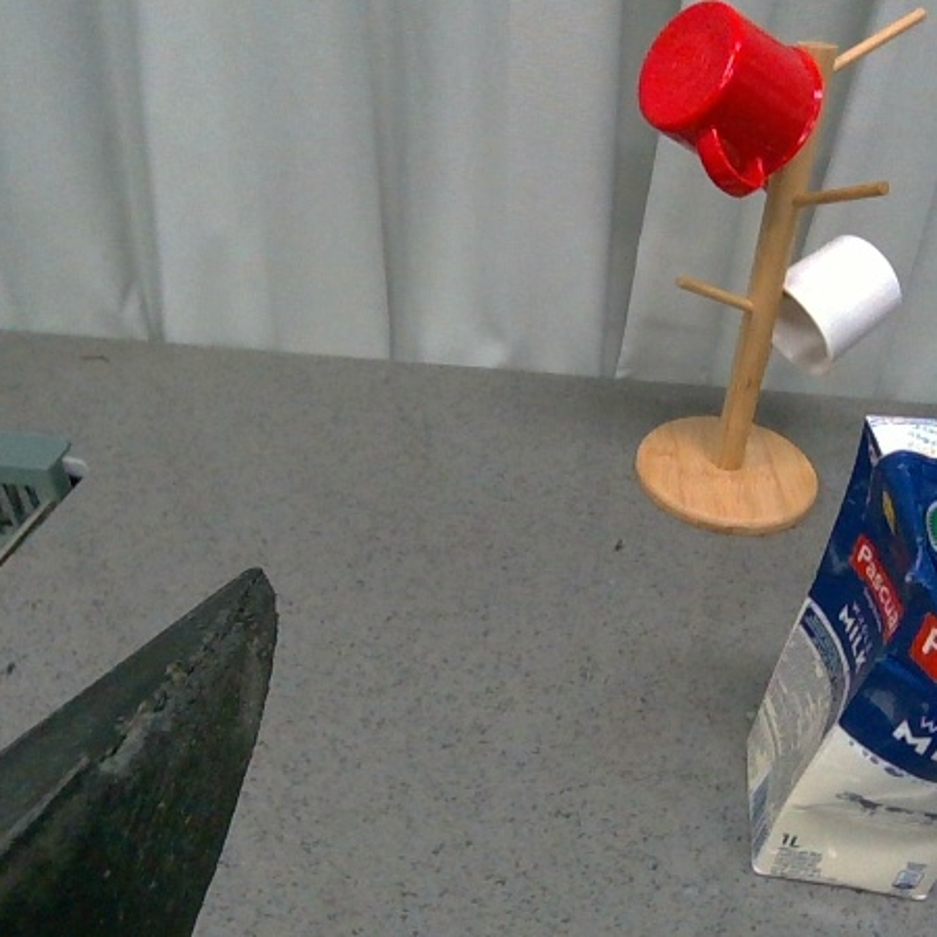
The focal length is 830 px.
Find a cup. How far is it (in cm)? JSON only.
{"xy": [731, 92], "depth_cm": 39.7}
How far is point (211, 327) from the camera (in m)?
0.724
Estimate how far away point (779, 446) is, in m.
0.624
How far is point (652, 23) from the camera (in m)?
0.585
